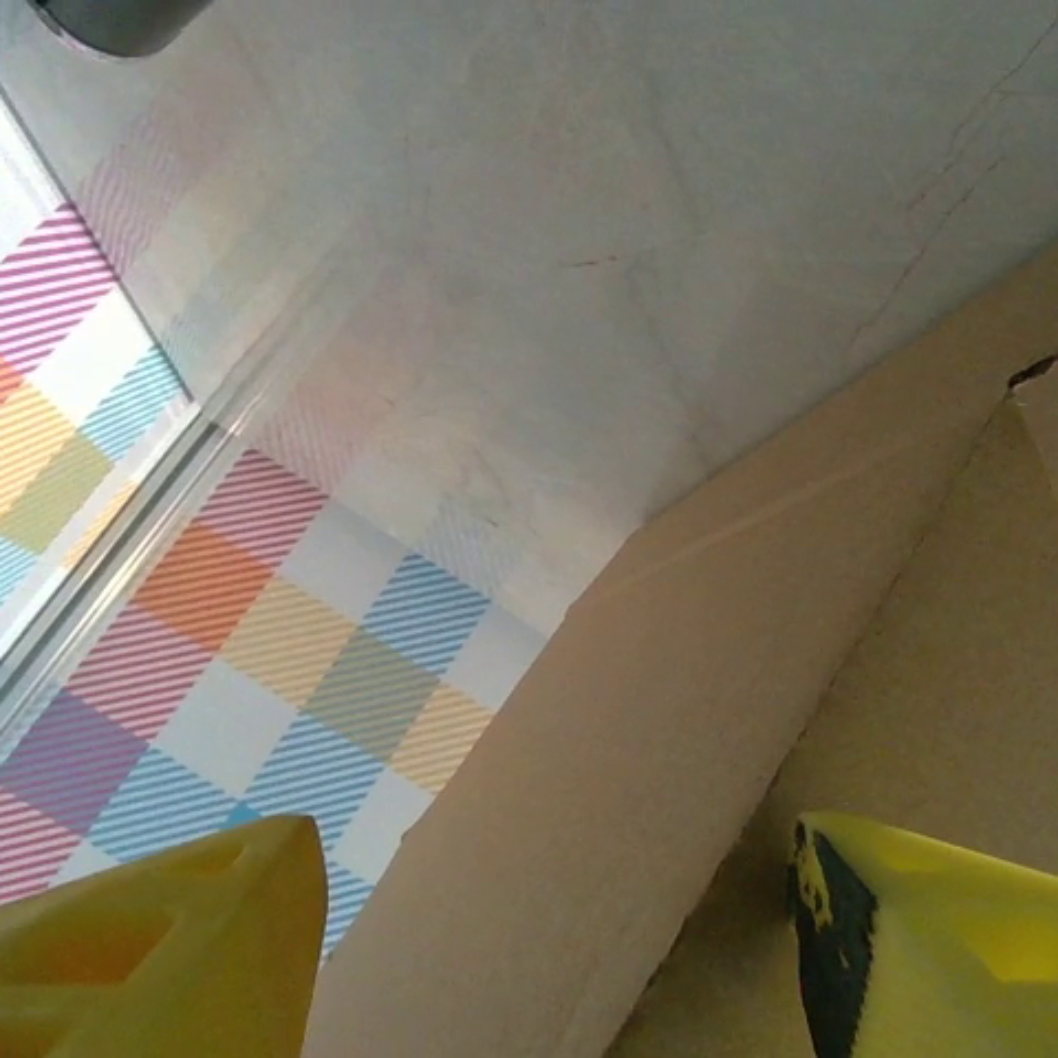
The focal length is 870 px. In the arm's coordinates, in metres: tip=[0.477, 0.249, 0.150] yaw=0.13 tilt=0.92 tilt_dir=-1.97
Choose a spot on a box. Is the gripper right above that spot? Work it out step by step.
Box: pixel (900, 618)
Going straight down, the gripper lands at: (1032, 78)
Gap right in the picture ≈ 0.023 m (as if seen from straight overhead; perspective puts the point's pixel left of the landing spot)
Gap up in the picture ≈ -0.017 m
Picture right, in the arm's axes = (cos(yaw), sin(yaw)) = (cos(0.13), sin(0.13)) = (0.992, 0.130)
Picture up, in the arm's axes = (-sin(yaw), cos(yaw)) = (-0.130, 0.992)
Move = gap right × picture right + gap up × picture up = 0.023 × (0.992, 0.130) + (-0.017) × (-0.130, 0.992) = (0.025, -0.014) m
Target = tip + move = (0.477, 0.249) + (0.025, -0.014) = (0.502, 0.235) m
Length of the move = √(0.025² + (-0.014)²) = 0.029 m
Lined up (within 0.02 m)? 0.029 ≥ 0.02, so no
